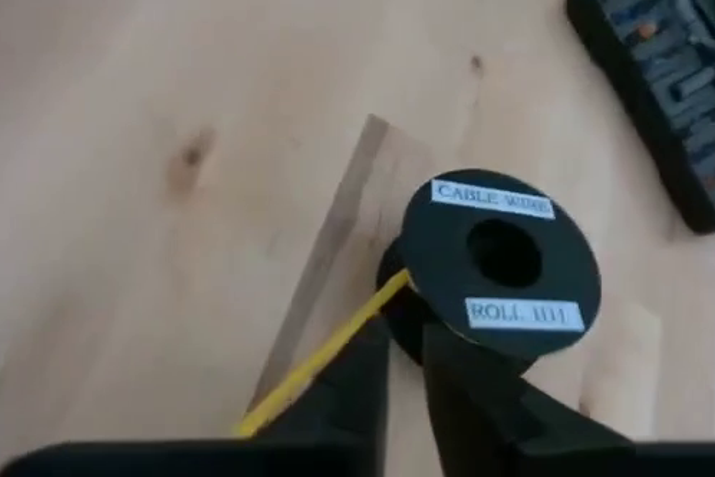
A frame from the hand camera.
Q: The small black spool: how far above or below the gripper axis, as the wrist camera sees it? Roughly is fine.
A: 3 mm up
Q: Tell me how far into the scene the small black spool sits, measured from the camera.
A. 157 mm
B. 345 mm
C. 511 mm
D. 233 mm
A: A.
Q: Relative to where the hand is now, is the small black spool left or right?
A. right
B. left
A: A.
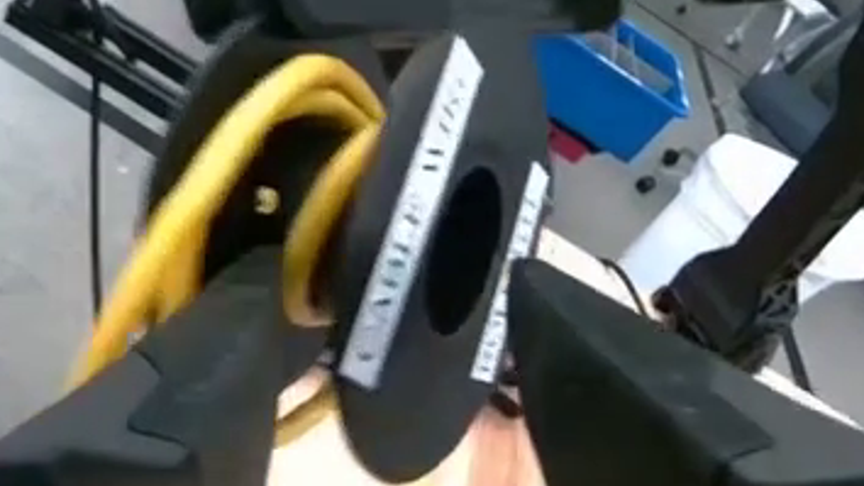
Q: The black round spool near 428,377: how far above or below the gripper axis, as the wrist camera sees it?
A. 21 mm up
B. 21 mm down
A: B.
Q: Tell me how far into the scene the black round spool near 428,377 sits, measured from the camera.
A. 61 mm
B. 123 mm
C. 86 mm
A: B.
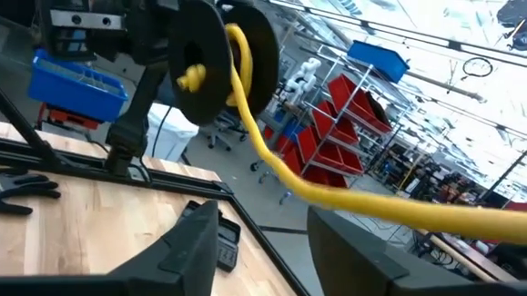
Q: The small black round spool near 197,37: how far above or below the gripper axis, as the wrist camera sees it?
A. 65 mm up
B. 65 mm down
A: A.
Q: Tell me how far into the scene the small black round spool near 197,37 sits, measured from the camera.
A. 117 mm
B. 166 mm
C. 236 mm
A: B.
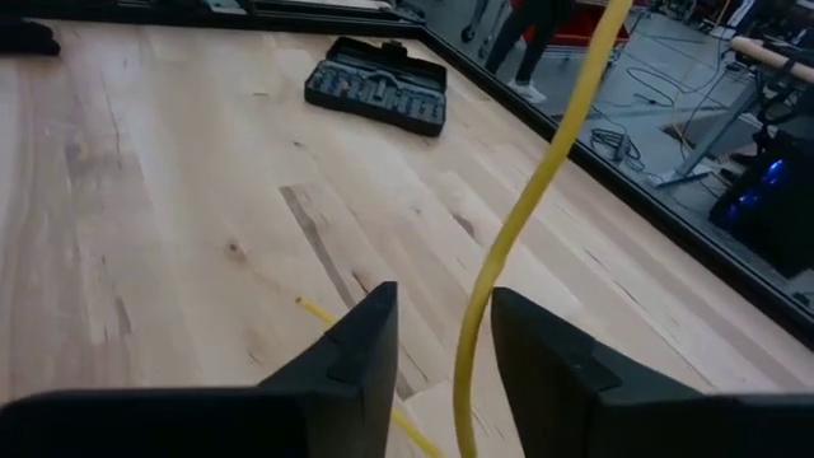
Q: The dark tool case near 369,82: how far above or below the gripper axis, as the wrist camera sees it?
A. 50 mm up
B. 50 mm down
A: A.
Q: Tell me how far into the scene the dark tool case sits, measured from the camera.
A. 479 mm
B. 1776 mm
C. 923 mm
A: A.
